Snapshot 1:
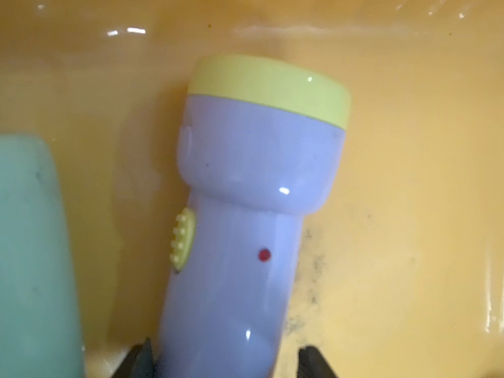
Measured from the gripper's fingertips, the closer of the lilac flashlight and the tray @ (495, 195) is the lilac flashlight.
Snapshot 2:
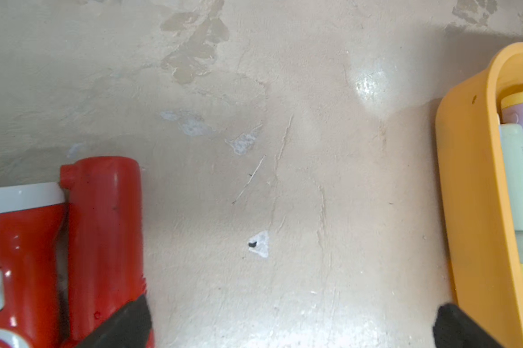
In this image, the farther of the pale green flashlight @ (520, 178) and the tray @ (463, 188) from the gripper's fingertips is the pale green flashlight.
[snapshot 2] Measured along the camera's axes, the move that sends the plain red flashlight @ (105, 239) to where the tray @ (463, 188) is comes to 9.2 inches to the right, 0.6 inches up and 3.1 inches forward.
